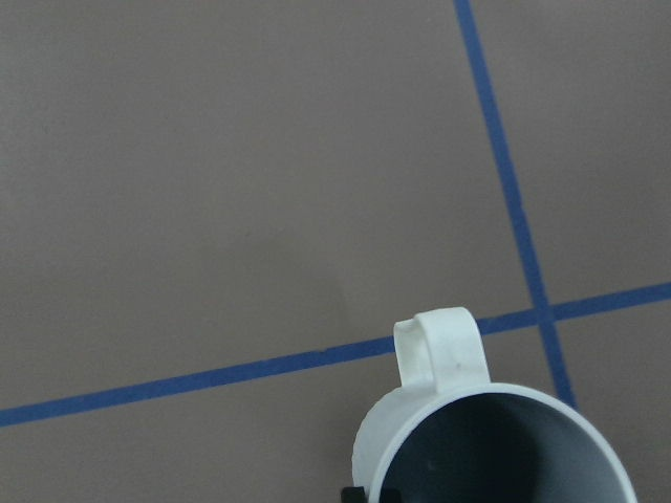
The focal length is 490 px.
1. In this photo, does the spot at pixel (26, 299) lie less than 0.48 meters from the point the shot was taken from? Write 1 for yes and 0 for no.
1
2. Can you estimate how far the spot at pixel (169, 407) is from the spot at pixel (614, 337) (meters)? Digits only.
0.266
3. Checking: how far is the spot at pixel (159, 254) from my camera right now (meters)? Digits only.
0.300
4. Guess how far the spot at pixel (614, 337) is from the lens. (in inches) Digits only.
11.3
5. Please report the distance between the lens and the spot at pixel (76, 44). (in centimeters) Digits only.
31.8
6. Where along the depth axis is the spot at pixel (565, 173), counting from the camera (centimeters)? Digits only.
30.0
